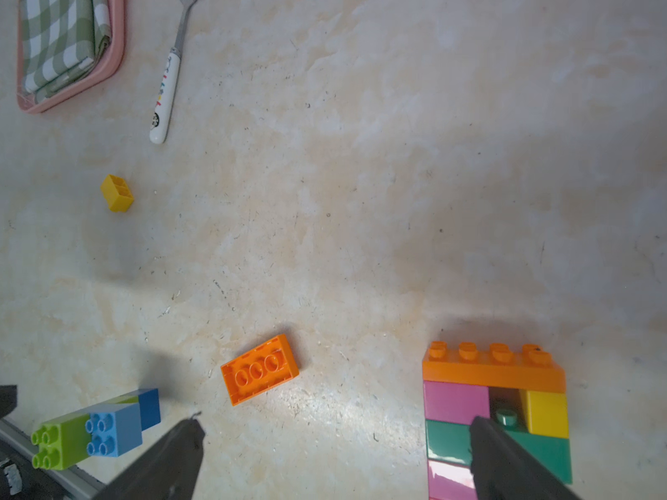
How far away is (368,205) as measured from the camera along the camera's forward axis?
0.658 feet

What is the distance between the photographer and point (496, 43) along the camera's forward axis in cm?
17.6

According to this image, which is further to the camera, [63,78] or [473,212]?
[63,78]

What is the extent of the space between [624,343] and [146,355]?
0.373 m

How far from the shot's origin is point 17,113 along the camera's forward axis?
42.3 cm

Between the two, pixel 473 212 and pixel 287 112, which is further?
pixel 287 112

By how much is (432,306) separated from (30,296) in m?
0.518

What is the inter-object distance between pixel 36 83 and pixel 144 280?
0.297 metres

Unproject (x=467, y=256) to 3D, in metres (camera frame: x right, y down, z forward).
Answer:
(0.083, 0.005, 0.173)

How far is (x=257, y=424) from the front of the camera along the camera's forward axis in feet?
0.735

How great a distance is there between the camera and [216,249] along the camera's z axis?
254 millimetres

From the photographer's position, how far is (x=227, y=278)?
0.811ft

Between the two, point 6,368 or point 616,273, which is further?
point 6,368

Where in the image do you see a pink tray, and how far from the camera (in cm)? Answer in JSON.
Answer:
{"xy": [118, 47], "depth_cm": 32.0}

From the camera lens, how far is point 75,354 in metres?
0.333

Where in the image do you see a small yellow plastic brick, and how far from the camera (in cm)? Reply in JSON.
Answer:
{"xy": [117, 193], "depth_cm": 29.4}

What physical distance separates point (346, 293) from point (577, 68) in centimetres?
18.1

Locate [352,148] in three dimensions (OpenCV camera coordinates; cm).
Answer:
(1.4, -6.9, 20.9)

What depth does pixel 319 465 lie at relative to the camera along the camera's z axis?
200 millimetres
